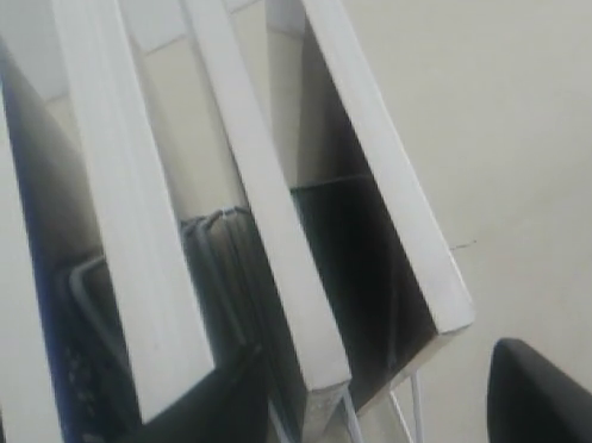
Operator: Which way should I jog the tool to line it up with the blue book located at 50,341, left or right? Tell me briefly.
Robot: Left, as far as I can tell.
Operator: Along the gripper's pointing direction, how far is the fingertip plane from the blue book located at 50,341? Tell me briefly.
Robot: Approx. 2 centimetres.
